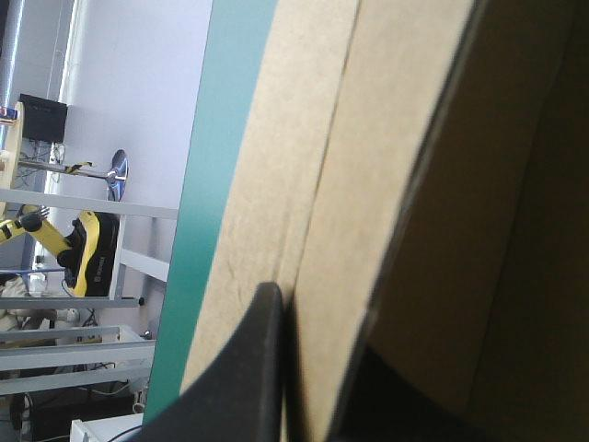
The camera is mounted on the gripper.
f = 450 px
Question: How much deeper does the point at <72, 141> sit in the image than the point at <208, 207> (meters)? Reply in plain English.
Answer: Depth difference is 2.31 meters.

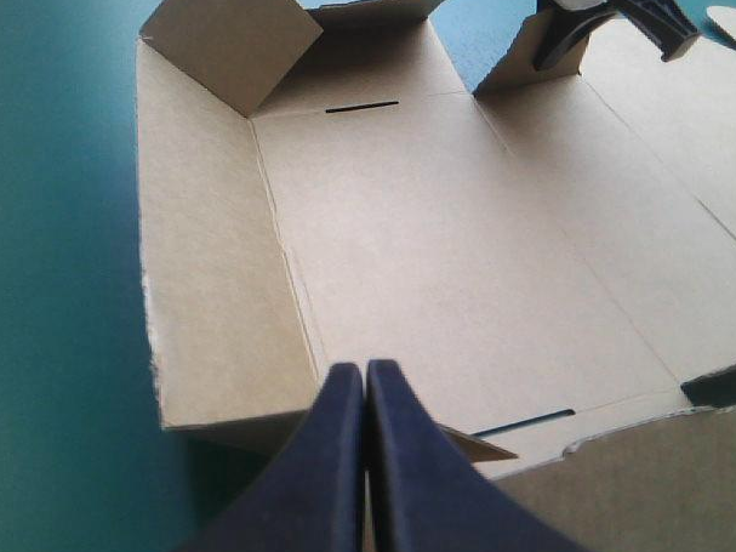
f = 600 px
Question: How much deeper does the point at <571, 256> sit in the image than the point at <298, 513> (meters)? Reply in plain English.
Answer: Depth difference is 0.30 meters.

